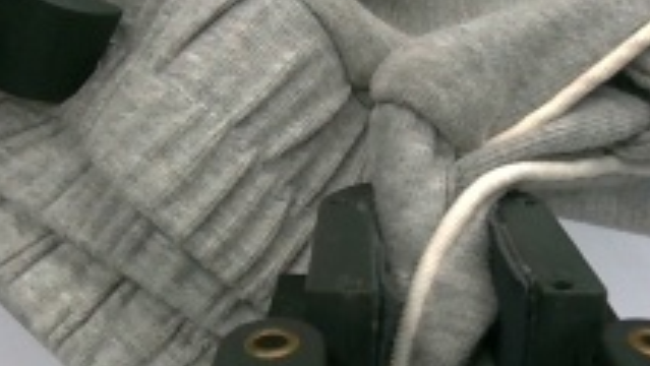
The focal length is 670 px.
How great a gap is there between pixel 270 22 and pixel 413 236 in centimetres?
3.7

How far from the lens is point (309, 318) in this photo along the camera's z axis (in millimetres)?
75

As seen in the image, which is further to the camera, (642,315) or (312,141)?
(642,315)

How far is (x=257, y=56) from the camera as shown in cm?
9.7

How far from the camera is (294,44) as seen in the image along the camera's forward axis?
0.319ft

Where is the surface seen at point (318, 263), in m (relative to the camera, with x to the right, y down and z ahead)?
(-0.001, 0.010, 0.080)

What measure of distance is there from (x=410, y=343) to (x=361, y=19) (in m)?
0.047

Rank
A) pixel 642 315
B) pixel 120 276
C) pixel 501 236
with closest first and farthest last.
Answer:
pixel 501 236 < pixel 120 276 < pixel 642 315

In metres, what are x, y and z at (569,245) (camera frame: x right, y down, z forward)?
(0.031, 0.008, 0.082)

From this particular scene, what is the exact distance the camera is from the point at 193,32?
0.099 metres

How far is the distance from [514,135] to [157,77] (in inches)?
2.08

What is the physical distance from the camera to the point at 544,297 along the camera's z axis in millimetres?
72

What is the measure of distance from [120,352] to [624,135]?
91 mm

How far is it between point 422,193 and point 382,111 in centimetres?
1.4

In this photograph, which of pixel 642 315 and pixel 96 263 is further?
pixel 642 315

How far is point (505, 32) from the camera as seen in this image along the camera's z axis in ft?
0.312

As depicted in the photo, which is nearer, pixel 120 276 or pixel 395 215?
pixel 395 215

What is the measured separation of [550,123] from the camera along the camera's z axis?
95 mm

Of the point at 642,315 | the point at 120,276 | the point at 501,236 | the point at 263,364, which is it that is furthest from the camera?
the point at 642,315

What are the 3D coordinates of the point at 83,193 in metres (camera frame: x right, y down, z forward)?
(-0.040, 0.002, 0.113)

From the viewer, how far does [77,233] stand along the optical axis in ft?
0.370

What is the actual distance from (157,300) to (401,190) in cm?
5.0

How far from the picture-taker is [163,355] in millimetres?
117
